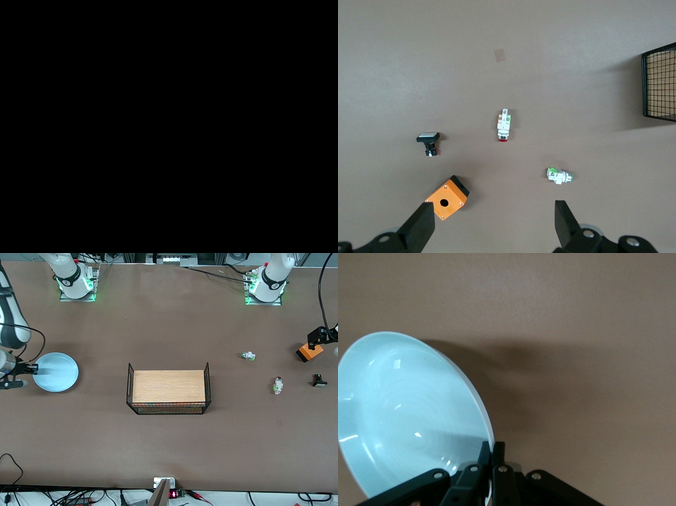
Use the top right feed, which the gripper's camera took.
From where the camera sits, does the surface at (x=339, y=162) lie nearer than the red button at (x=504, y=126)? no
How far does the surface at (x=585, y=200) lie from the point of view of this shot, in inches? 22.4
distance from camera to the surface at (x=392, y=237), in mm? 105
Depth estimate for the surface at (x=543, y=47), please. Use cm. 50.0
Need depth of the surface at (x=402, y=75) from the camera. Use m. 0.527
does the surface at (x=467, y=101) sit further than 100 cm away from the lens no
